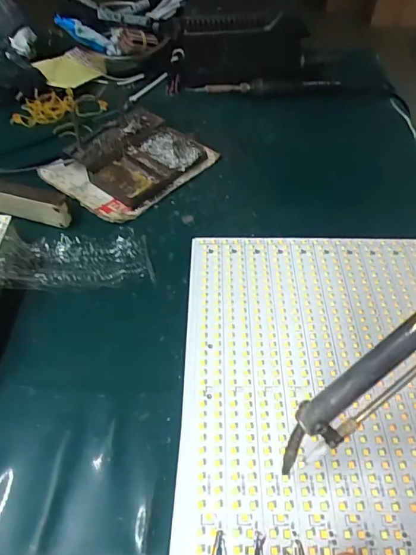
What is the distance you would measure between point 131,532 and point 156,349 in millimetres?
118

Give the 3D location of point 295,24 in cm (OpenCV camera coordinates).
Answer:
(10.7, -30.8, 52.9)

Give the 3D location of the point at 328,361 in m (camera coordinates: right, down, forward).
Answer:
(0.077, 0.053, 0.276)

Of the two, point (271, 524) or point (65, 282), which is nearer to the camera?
point (271, 524)

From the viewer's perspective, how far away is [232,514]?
22.0 cm

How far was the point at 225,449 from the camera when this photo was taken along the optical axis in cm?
24.2

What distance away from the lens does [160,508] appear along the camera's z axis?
0.817 ft

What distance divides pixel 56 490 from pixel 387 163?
23.75 inches

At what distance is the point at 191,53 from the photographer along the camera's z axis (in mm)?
526

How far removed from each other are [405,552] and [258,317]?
0.496 ft

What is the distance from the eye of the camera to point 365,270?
1.075 ft

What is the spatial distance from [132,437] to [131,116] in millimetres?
344

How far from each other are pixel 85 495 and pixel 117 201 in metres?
0.260

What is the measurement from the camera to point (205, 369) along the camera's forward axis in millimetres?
274

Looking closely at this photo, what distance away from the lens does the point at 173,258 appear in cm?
37.7

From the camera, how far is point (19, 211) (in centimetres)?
39.5

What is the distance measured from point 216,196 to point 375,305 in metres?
0.195

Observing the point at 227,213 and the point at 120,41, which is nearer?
the point at 227,213

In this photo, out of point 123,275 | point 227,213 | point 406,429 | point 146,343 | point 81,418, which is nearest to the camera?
point 406,429

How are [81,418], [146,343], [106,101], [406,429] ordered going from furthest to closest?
[106,101], [146,343], [81,418], [406,429]

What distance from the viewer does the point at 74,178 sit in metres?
0.438

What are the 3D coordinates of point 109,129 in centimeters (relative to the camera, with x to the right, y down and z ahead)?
(-10.3, -15.4, 45.2)

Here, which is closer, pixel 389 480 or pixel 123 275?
pixel 389 480
